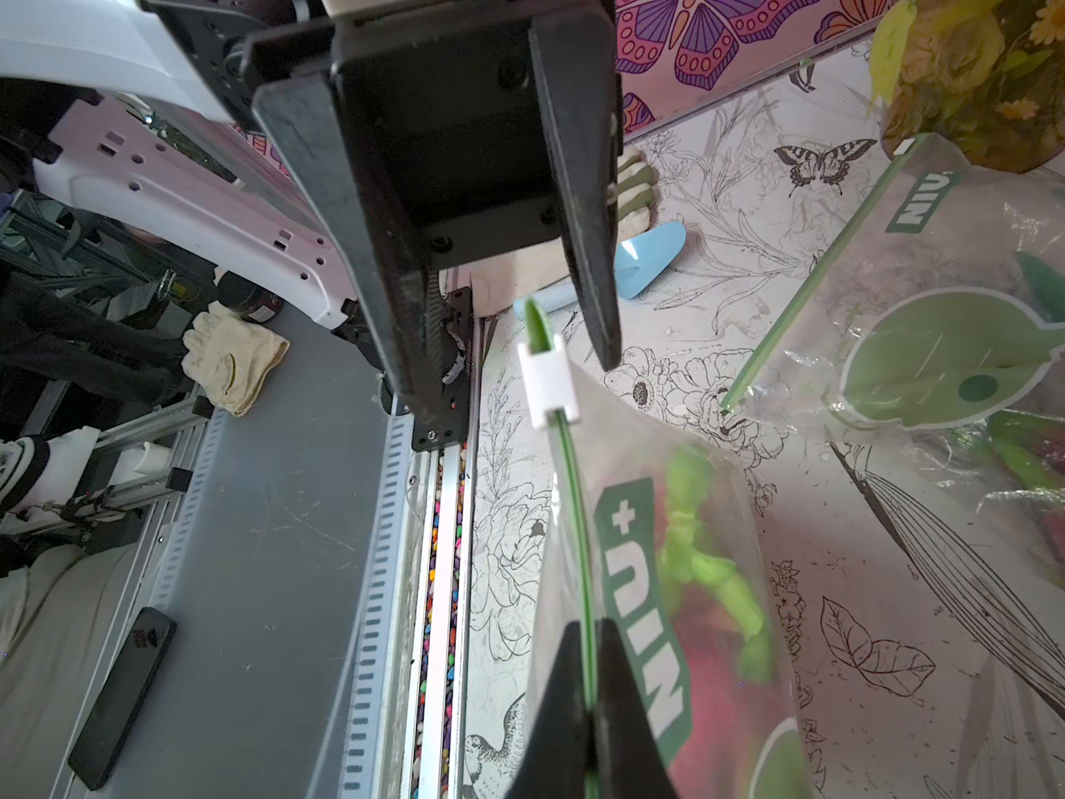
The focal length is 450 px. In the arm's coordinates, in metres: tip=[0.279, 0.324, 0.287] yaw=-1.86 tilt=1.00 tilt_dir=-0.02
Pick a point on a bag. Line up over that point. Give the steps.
Bag: at (1010, 323)
Going straight down, the gripper lands at: (735, 646)
Offset right in the picture ≈ 0.185 m
Offset up in the picture ≈ 0.158 m
Picture right, in the arm's axes = (cos(yaw), sin(yaw)) = (cos(-1.86), sin(-1.86)) = (-0.285, -0.958)
Picture up, in the arm's axes = (-sin(yaw), cos(yaw)) = (0.958, -0.285)
Move = offset right × picture right + offset up × picture up = 0.185 × (-0.285, -0.958) + 0.158 × (0.958, -0.285) = (0.099, -0.222) m
Goal = tip + move = (0.279, 0.324) + (0.099, -0.222) = (0.378, 0.102) m
Distance to move = √(0.099² + (-0.222)²) = 0.243 m
Lined up before moving (within 0.02 m)? 0.243 ≥ 0.02, so no
